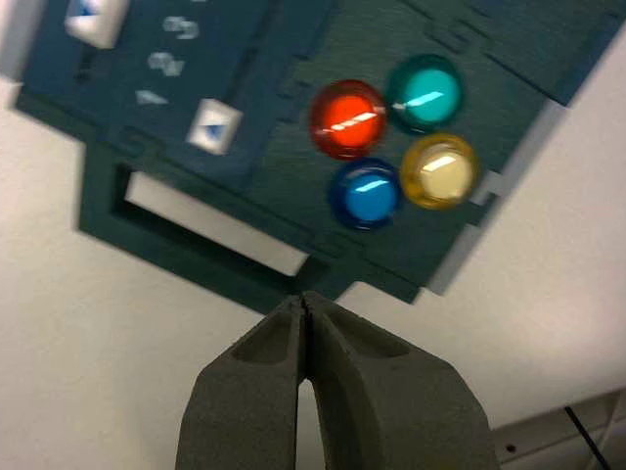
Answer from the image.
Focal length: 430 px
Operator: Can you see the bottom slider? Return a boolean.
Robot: True
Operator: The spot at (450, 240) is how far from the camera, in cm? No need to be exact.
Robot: The distance between the camera and the spot at (450, 240) comes out to 20 centimeters.
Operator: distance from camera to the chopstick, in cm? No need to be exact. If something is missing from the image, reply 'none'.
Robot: none
